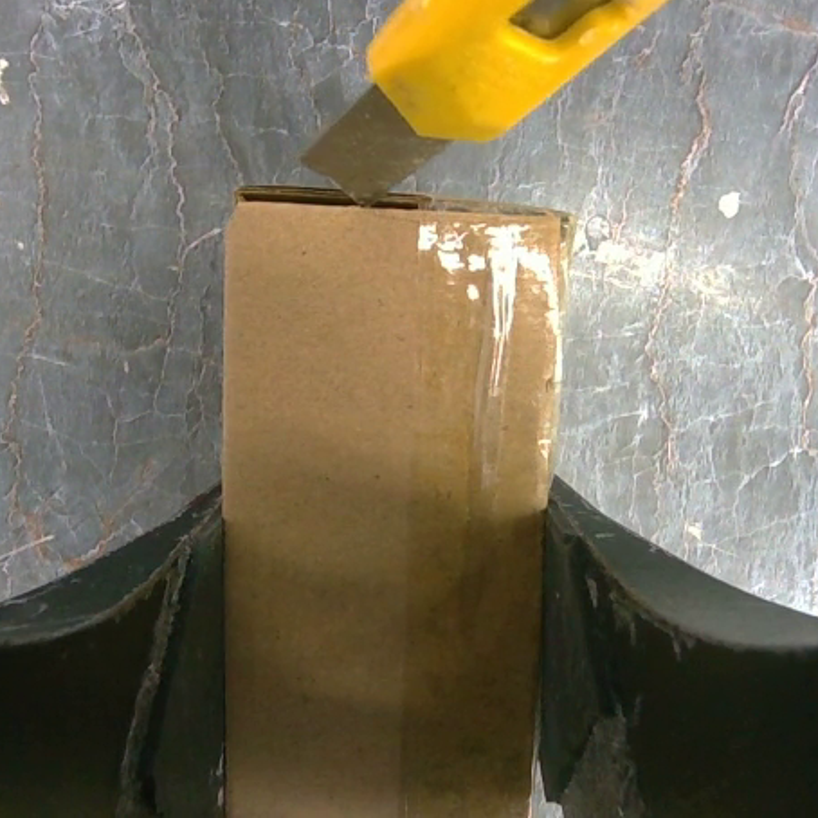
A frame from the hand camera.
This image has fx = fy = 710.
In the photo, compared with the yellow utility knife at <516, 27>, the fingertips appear lower.
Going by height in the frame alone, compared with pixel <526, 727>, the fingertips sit higher.
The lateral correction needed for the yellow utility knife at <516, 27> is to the right.
